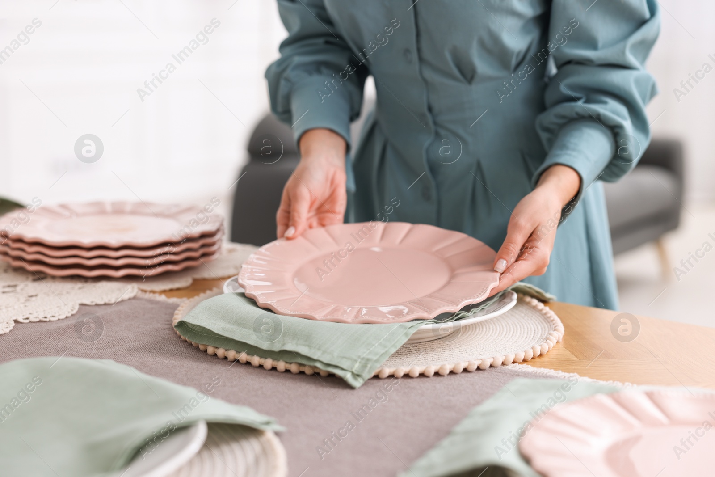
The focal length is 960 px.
A ruler laid along the beaded round placemat located at column 435, row 354 would read about 37 cm.
A ruler laid along the white plate located at column 431, row 327 would read about 28 cm.
A ruler laid along the pink scalloped plate located at column 371, row 273 would read about 28 cm.
